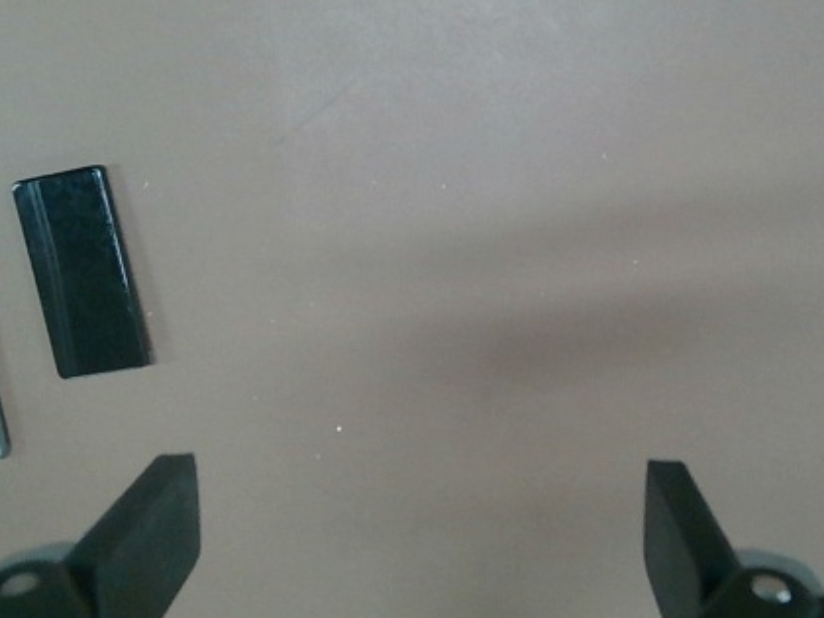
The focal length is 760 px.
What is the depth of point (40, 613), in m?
0.10
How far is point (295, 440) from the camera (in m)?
0.59
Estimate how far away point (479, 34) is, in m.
0.54
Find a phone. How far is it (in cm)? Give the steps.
Position in the image: (83, 269)
Endpoints: (58, 173), (107, 371)
Apparent span = √((107 - 58)² + (371 - 173)²) = 204 px
Real span ≈ 15.7 cm
Distance from the camera = focal length × real span / apparent span = 760 × 15.7 / 204 = 58.5 cm
